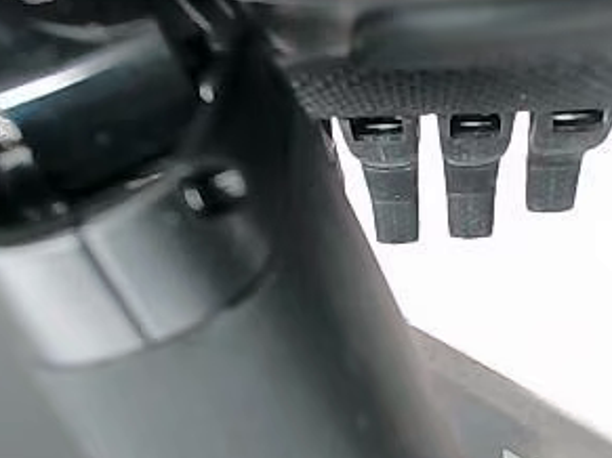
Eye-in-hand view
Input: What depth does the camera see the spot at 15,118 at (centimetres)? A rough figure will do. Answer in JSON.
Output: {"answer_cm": 6}
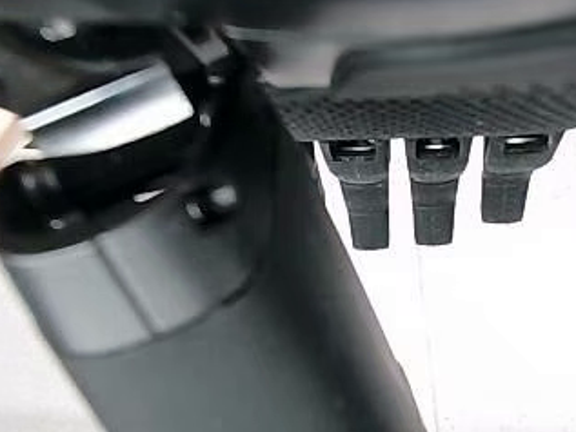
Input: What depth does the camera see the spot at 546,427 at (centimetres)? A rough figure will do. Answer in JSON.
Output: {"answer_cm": 50}
